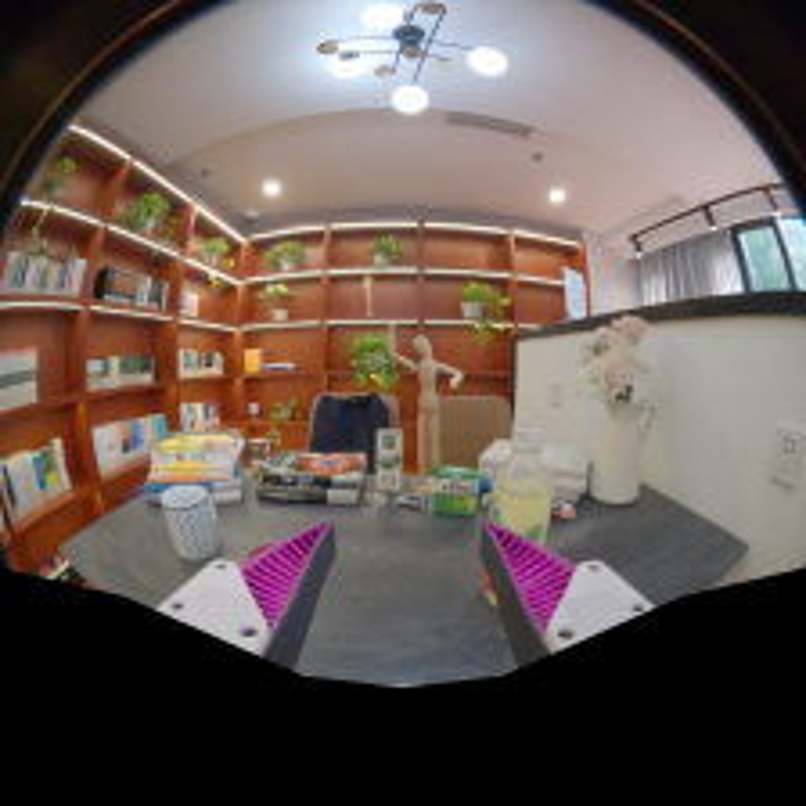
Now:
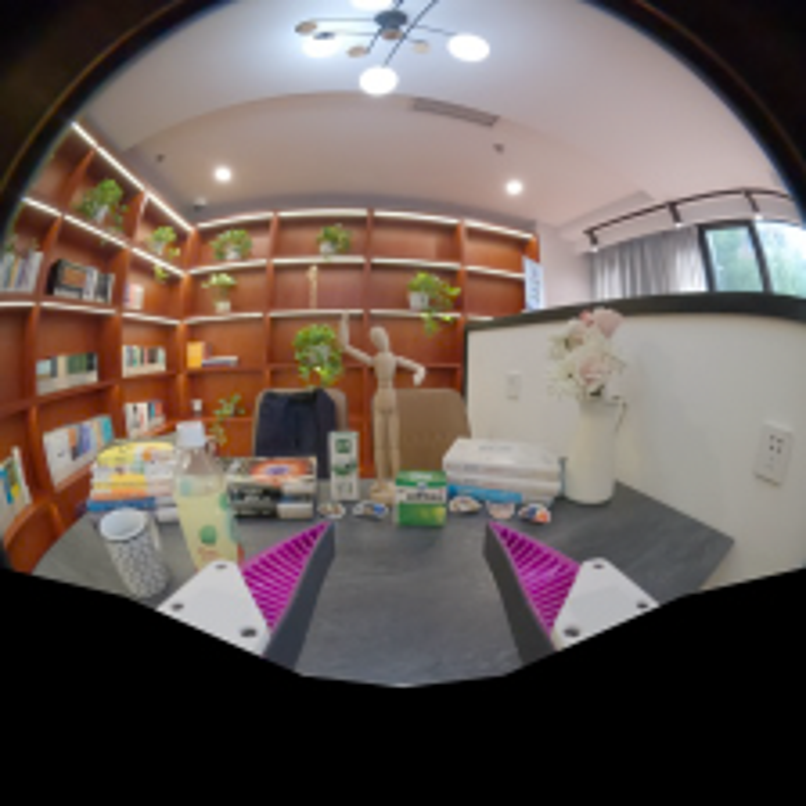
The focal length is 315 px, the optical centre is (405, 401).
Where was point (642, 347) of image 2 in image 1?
[669, 352]
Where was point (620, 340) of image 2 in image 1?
[646, 345]
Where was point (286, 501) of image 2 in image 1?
[334, 489]
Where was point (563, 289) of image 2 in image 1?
[611, 296]
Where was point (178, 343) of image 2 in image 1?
[235, 349]
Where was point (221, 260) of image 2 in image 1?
[276, 271]
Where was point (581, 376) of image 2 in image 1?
[604, 380]
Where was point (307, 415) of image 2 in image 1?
[361, 418]
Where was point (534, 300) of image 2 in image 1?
[573, 308]
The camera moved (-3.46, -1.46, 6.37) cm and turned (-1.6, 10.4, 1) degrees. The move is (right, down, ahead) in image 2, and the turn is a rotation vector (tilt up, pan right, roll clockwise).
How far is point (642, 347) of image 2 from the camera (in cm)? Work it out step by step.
Same point in image 1: (669, 352)
Lens distortion: too large to triangulate
Depth: about 54.5 cm
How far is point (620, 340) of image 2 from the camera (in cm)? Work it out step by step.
Same point in image 1: (646, 345)
Lens distortion: too large to triangulate
Depth: about 61.0 cm
